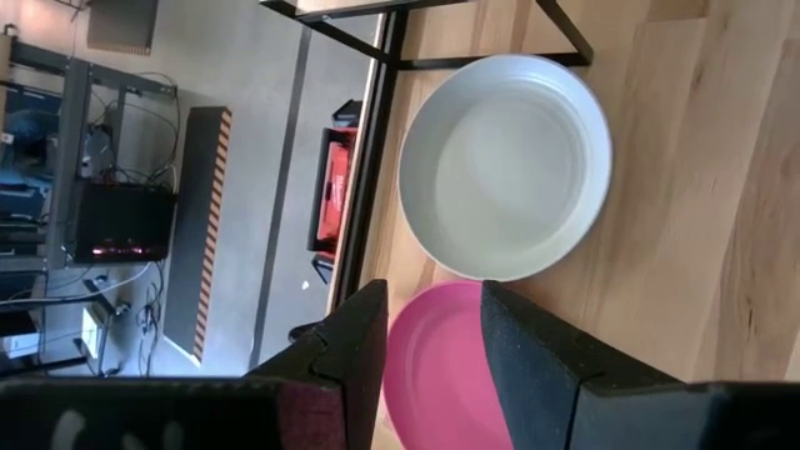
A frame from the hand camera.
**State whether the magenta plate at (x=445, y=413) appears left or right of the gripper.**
Right.

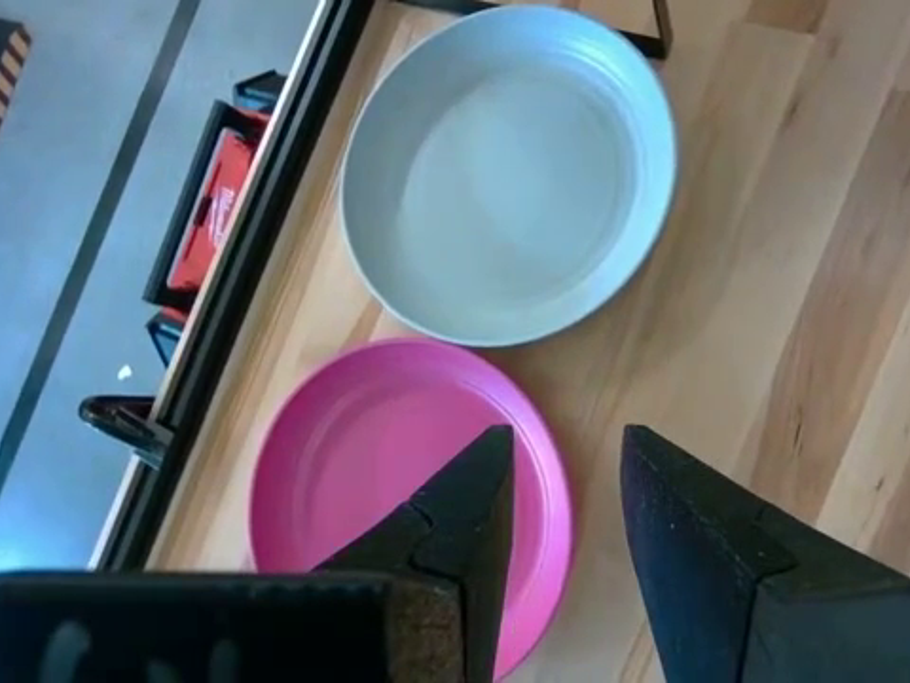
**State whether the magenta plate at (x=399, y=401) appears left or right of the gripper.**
Left.

